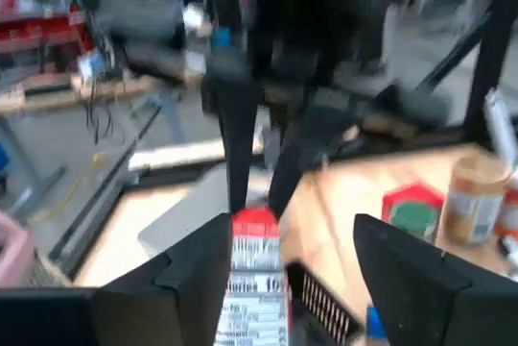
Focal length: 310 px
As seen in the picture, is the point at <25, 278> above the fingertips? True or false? False.
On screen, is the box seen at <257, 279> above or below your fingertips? The box seen at <257, 279> appears below the fingertips in the photo.
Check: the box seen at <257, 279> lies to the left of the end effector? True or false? True.
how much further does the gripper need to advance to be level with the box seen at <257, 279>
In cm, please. About 1.7 centimetres, forward only.
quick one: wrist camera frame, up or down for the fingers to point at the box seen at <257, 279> Down from the camera's view.
